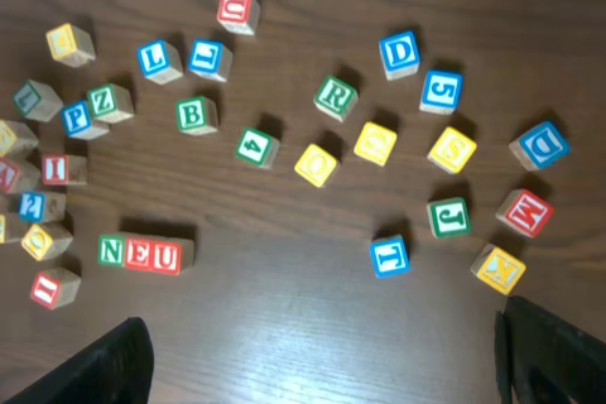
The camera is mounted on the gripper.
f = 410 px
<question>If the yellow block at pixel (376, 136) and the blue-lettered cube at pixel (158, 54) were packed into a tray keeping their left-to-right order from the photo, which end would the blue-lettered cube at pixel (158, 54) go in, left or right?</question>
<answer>left</answer>
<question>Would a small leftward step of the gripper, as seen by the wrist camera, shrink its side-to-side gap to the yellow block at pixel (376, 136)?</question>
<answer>no</answer>
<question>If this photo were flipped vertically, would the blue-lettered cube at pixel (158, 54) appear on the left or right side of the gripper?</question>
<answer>left</answer>
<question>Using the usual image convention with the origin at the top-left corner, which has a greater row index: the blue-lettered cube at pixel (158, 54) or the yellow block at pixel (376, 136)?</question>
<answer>the yellow block</answer>
